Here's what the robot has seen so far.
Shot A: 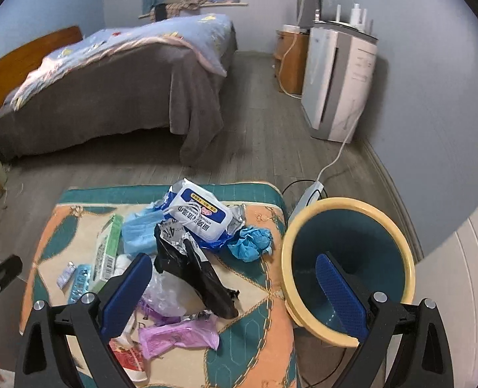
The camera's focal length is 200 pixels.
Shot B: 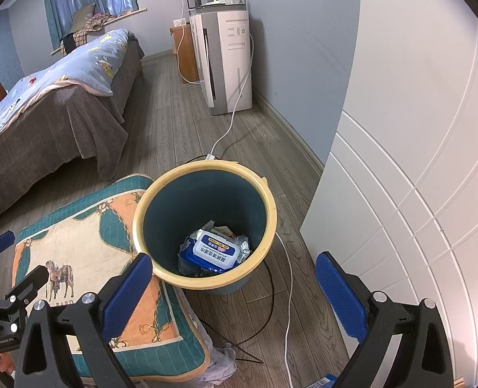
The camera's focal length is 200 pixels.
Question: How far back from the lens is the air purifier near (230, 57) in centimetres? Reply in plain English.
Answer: In this image, the depth of the air purifier near (230, 57) is roughly 79.9 centimetres.

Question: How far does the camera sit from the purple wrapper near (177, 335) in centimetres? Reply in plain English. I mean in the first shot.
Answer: The distance from the camera to the purple wrapper near (177, 335) is 19.9 centimetres.

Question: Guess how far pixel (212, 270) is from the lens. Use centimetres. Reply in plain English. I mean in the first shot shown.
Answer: The camera sees pixel (212, 270) at a depth of 19.8 centimetres.

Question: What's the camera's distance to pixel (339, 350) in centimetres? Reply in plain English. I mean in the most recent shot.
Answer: Pixel (339, 350) lies at roughly 36.3 centimetres from the camera.

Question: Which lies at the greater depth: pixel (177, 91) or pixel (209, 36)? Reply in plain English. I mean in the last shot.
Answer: Depth comparison of pixel (177, 91) and pixel (209, 36): the farther is pixel (177, 91).

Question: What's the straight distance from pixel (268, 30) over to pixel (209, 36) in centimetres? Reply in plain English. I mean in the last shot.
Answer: The distance from pixel (268, 30) to pixel (209, 36) is 26.2 centimetres.

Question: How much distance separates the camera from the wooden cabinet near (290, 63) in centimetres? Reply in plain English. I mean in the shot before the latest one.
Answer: By my estimate, the wooden cabinet near (290, 63) is 121.4 centimetres from the camera.

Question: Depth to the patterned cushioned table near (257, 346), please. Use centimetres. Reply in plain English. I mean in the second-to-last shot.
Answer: The depth of the patterned cushioned table near (257, 346) is 20.4 centimetres.

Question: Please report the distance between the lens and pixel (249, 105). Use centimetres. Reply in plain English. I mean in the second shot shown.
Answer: The distance between the lens and pixel (249, 105) is 103.6 centimetres.

